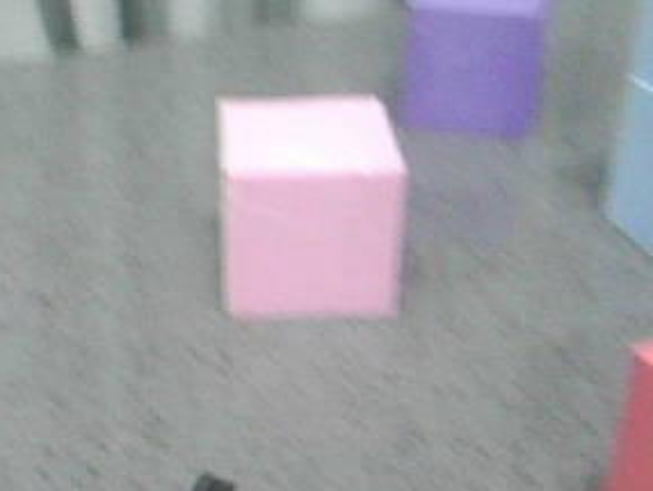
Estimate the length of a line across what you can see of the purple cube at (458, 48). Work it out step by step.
Actual size ≈ 6.2 cm
Opposite edges: (404, 45), (543, 54)
Size in the image = √((543 − 404)² + (54 − 45)²) = 139 px
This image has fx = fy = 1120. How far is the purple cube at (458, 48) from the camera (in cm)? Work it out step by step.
Distance from the camera = focal length × actual size ÷ size in the image = 1120 × 6.2 ÷ 139 = 50.0 cm
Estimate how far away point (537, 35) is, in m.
0.50
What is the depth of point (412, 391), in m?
0.38
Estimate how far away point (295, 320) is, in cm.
41.4
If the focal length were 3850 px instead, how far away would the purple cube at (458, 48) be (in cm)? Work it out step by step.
Distance from the camera = focal length × actual size ÷ size in the image = 3850 × 6.2 ÷ 139 = 171.7 cm
